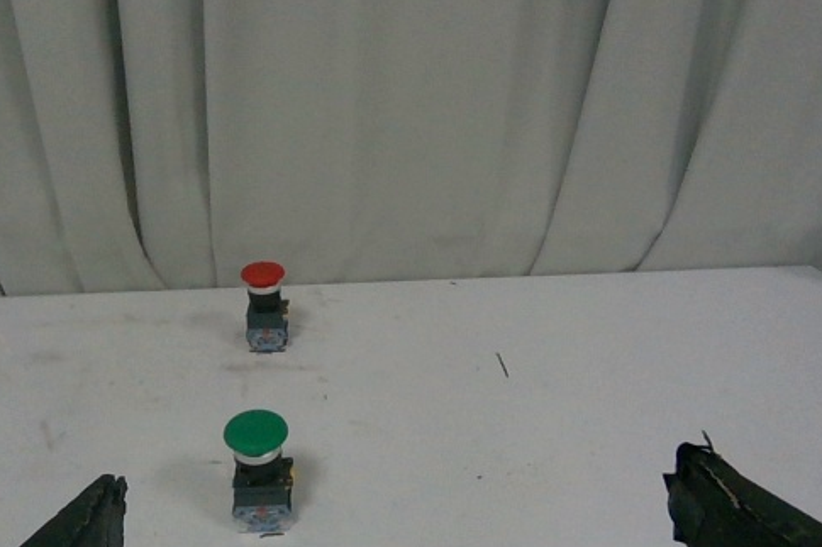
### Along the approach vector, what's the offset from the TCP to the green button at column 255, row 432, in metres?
Looks like 0.240 metres.

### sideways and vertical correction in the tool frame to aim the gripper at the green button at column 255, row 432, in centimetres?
It's 4.6 centimetres to the left and 18.6 centimetres down.

